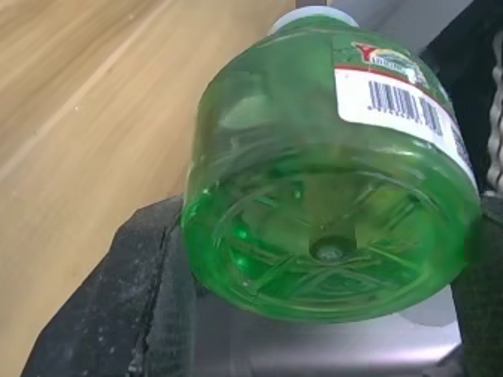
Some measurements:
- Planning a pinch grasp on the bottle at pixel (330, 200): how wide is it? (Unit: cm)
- Approximately 4.1 centimetres.
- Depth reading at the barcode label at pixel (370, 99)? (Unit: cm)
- Approximately 8.0 centimetres.
